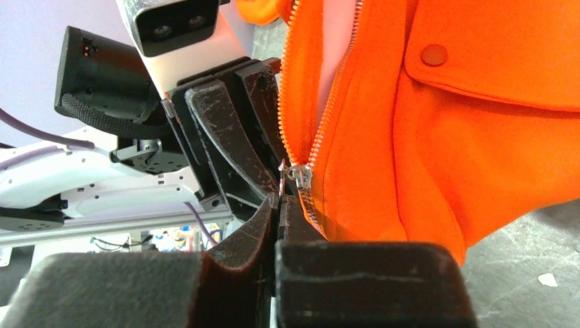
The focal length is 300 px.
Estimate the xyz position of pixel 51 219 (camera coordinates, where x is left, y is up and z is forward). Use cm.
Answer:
(32.5, -7.5, 39.1)

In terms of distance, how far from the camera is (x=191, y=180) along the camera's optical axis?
1.504 ft

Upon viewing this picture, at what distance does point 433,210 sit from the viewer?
15.5 centimetres

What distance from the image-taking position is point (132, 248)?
945 millimetres

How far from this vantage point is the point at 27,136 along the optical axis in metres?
0.598

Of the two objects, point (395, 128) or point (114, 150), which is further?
point (114, 150)

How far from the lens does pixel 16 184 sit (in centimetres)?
32.1

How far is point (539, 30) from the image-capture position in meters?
0.145

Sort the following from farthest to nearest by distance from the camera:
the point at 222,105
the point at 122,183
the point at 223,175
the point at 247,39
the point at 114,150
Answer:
the point at 247,39
the point at 122,183
the point at 114,150
the point at 223,175
the point at 222,105

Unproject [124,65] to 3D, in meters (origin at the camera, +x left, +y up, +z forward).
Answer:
(0.122, 0.069, 0.209)

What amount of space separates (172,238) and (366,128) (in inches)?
55.05

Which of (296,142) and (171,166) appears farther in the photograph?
(171,166)

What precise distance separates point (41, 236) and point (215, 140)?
76.0 centimetres

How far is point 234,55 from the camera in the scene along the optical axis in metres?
0.180

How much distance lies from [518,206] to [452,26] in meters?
0.100

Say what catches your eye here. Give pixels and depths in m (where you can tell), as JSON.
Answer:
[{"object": "zipper", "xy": [333, 102]}, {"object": "slider", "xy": [300, 176]}, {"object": "round snap", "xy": [434, 55], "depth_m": 0.157}]

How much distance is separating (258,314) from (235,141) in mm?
118

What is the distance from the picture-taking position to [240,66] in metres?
0.173
